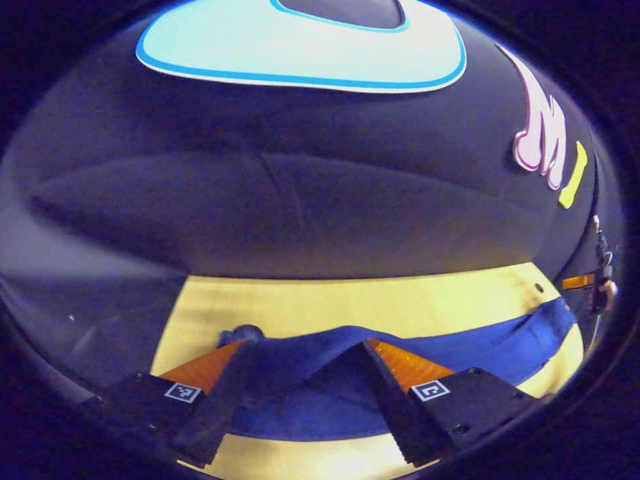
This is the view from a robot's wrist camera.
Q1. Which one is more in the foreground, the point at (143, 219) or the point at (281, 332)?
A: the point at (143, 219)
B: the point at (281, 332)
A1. A

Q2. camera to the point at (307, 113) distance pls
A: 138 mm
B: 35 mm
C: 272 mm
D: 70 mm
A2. A

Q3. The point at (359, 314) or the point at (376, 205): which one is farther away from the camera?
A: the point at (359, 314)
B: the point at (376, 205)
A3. A

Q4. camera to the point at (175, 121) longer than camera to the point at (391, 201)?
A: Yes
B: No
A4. B

